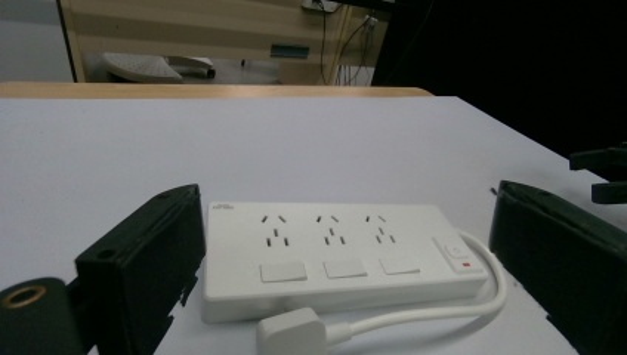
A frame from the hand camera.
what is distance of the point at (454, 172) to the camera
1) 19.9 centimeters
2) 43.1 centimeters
2
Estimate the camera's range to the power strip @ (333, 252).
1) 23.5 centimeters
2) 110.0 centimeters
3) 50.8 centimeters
1
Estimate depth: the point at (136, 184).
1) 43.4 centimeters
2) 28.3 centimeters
2
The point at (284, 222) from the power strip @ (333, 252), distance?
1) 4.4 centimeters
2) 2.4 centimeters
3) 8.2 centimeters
1
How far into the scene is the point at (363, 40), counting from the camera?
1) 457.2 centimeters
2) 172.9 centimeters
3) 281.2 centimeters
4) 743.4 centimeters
2
